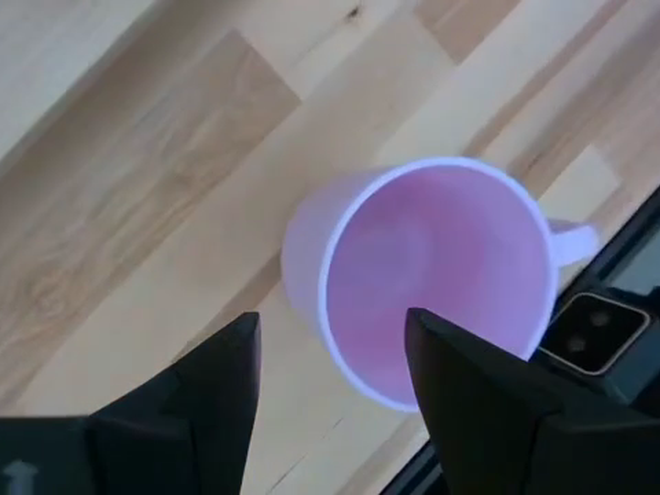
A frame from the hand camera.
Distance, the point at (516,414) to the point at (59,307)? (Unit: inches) 7.9 inches
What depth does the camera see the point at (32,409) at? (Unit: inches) 7.8 inches
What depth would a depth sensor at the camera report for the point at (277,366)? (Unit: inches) 9.2 inches
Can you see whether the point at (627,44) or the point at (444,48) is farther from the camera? The point at (627,44)
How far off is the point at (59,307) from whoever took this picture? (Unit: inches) 7.7 inches
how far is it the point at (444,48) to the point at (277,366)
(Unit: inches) 7.5 inches
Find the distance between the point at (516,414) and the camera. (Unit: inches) 2.5 inches
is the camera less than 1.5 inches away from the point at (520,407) No
